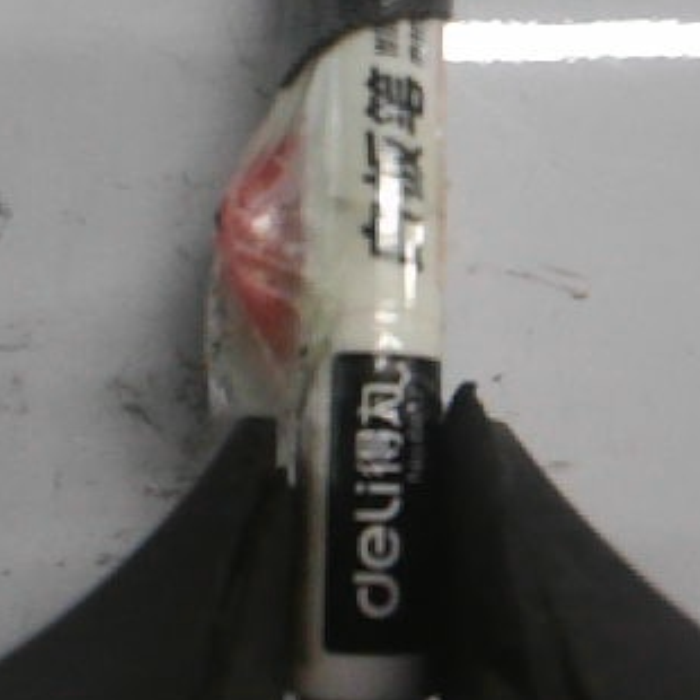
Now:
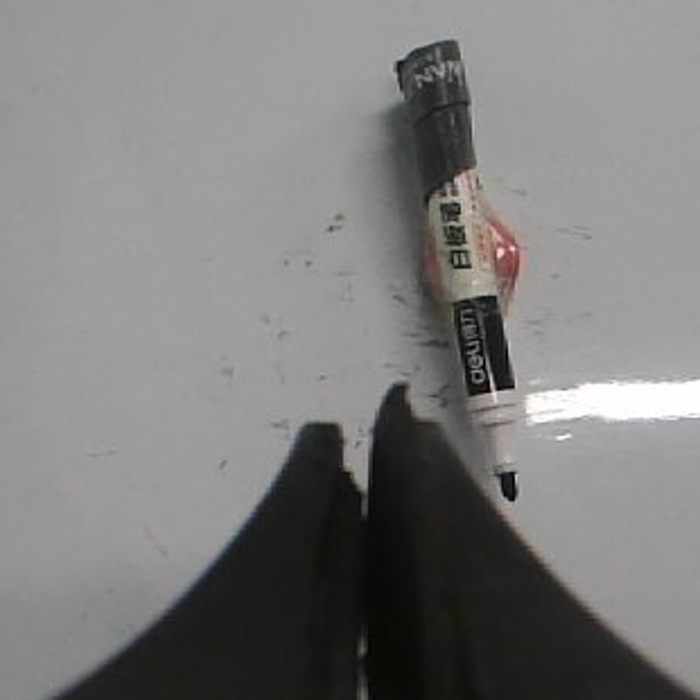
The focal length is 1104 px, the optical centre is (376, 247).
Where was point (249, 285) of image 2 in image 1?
out of view
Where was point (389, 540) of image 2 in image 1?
on the gripper
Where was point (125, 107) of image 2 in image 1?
out of view
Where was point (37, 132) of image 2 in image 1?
out of view
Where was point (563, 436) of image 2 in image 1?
out of view
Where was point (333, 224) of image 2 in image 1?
out of view
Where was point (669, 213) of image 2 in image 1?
out of view
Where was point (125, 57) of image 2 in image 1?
out of view
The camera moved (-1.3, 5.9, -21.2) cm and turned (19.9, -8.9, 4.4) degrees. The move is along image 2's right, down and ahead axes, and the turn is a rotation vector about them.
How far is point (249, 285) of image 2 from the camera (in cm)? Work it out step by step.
Match in image 1: out of view, so can't triangulate
Depth by eye ~ 35.4 cm
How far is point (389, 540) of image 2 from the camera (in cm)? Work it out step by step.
Match in image 1: it moves with the camera, so can't triangulate
Depth by eye ~ 11.0 cm
